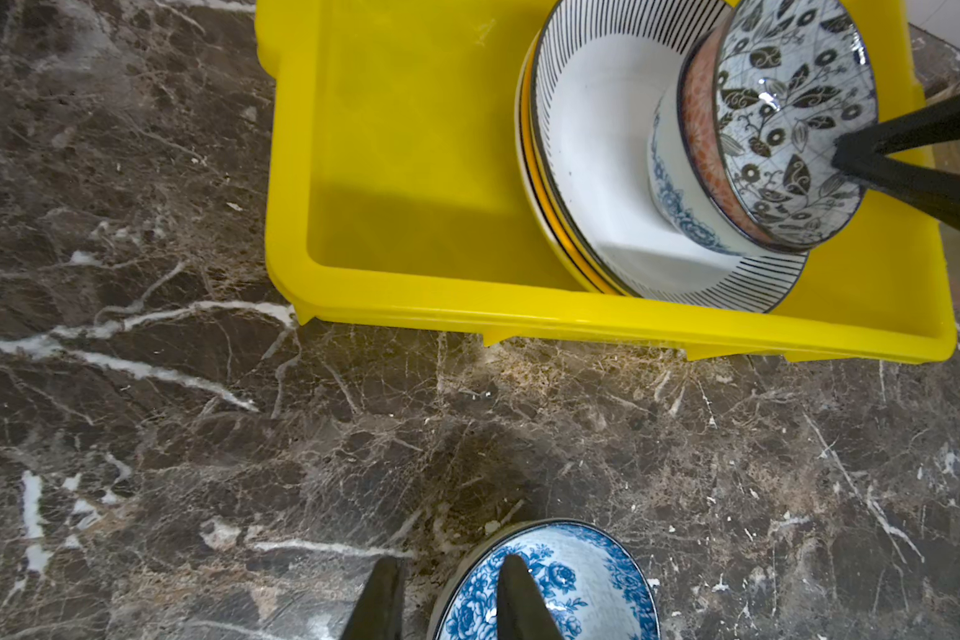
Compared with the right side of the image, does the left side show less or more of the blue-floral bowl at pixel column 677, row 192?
less
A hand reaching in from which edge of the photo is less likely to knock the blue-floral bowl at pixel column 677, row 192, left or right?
left
